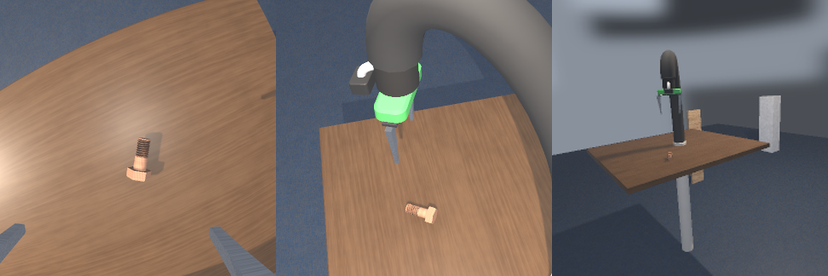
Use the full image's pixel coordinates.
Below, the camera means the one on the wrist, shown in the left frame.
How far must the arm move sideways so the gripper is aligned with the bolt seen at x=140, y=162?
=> 2 centimeters right
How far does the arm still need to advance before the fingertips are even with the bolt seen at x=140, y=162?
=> 23 centimeters
